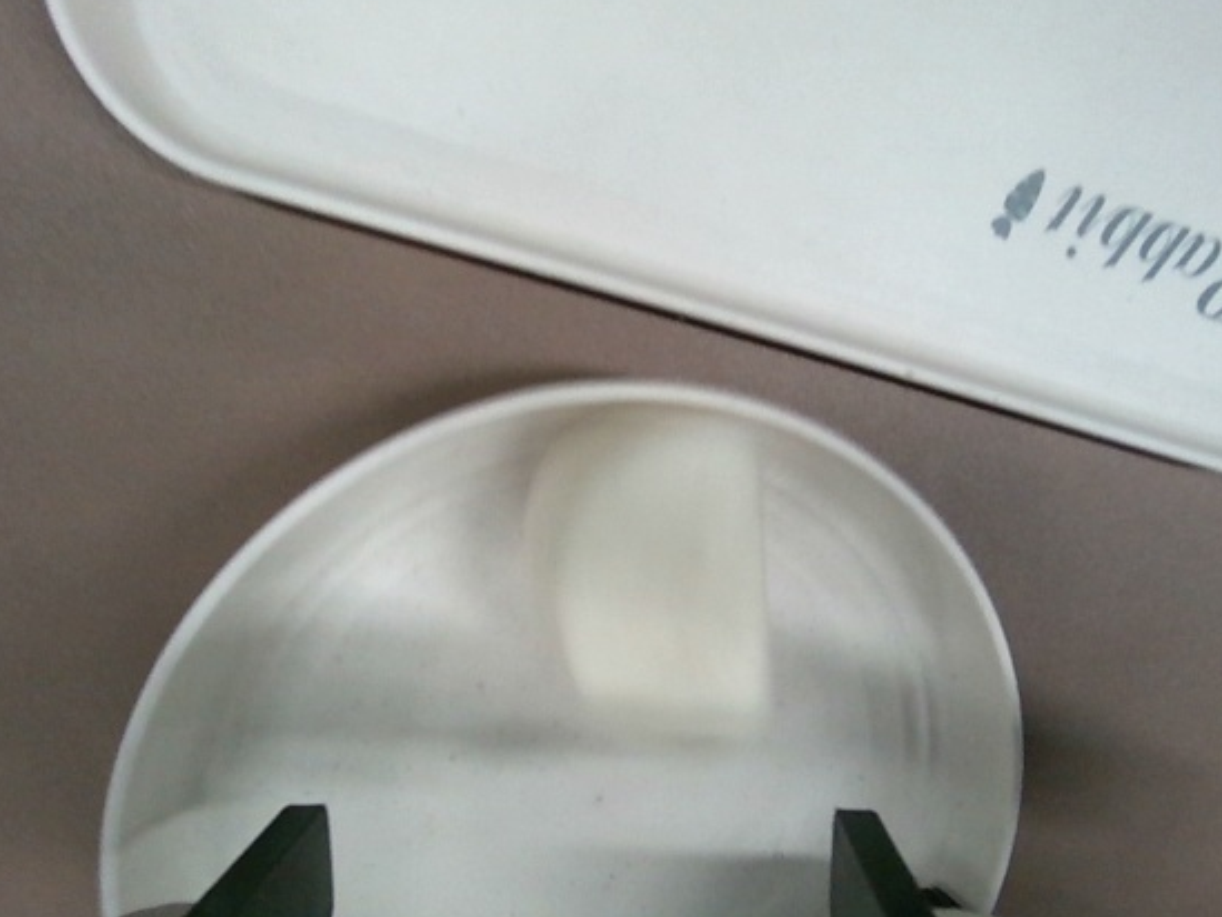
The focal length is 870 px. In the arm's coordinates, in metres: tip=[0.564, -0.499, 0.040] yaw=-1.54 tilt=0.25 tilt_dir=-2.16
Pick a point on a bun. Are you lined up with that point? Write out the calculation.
Bun: at (651, 582)
Going straight down, the gripper lands at: (558, 770)
Offset right in the image ~ 0.020 m
Offset up in the image ~ 0.047 m
Image right, in the arm's axes = (cos(yaw), sin(yaw)) = (cos(-1.54), sin(-1.54)) = (0.031, -1.000)
Image up, in the arm's axes = (-sin(yaw), cos(yaw)) = (1.000, 0.031)
Move = offset right * image right + offset up * image up = 0.020 * (0.031, -1.000) + 0.047 * (1.000, 0.031) = (0.048, -0.019) m
Goal = tip + move = (0.564, -0.499) + (0.048, -0.019) = (0.612, -0.518) m
Distance to move = sqrt(0.048**2 + (-0.019)**2) = 0.052 m
Lined up (within 0.02 m)? 0.052 >= 0.02, so no
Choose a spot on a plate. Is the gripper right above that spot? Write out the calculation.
Plate: at (339, 682)
Going straight down, the gripper lands at: (558, 770)
Offset right in the image ~ -0.045 m
Offset up in the image ~ 0.027 m
Image right, in the arm's axes = (cos(yaw), sin(yaw)) = (cos(-1.54), sin(-1.54)) = (0.031, -1.000)
Image up, in the arm's axes = (-sin(yaw), cos(yaw)) = (1.000, 0.031)
Move = offset right * image right + offset up * image up = -0.045 * (0.031, -1.000) + 0.027 * (1.000, 0.031) = (0.026, 0.046) m
Goal = tip + move = (0.564, -0.499) + (0.026, 0.046) = (0.590, -0.453) m
Distance to move = sqrt(0.026**2 + 0.046**2) = 0.053 m
Lined up (within 0.02 m)? 0.053 >= 0.02, so no
